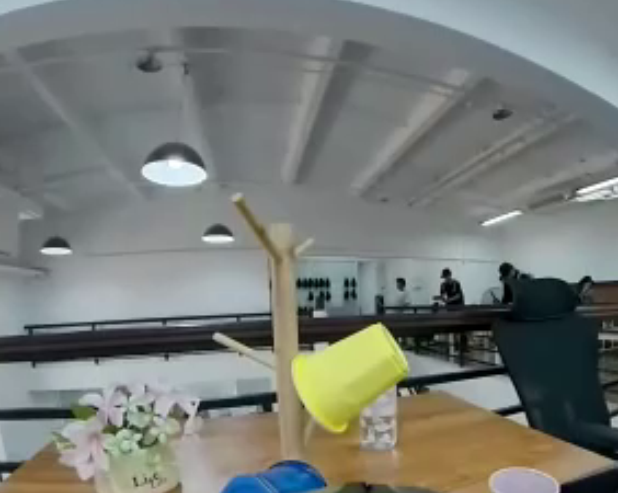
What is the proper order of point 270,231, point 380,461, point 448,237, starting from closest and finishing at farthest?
point 270,231 → point 380,461 → point 448,237

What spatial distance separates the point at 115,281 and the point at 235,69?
4727mm

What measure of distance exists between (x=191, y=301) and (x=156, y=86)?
406.9 centimetres

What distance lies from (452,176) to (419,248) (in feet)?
6.762

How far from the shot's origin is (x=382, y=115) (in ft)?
14.811

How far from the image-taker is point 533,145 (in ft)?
14.007

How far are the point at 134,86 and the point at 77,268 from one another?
4.234 metres

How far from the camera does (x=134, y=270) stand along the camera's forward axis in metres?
6.336

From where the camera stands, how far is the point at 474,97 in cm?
350.0

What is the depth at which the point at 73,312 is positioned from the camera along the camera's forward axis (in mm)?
5947

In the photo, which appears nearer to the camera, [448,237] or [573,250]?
[573,250]

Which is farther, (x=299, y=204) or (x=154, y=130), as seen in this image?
(x=299, y=204)

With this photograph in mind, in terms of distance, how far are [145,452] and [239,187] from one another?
656.2 cm

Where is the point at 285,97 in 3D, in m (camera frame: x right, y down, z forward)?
(-0.311, -1.864, 4.163)

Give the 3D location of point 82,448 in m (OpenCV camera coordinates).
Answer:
(-0.290, 0.226, 0.324)

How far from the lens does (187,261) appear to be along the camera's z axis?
6.559 metres

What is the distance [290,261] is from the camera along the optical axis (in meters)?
0.280

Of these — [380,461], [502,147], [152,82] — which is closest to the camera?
[380,461]

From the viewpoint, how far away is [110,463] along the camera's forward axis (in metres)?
0.346

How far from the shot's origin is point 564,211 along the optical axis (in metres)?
5.530

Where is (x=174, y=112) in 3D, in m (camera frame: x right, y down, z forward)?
(-1.705, -1.721, 4.169)

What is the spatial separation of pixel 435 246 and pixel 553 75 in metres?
6.177

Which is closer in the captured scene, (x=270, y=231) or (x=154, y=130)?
(x=270, y=231)
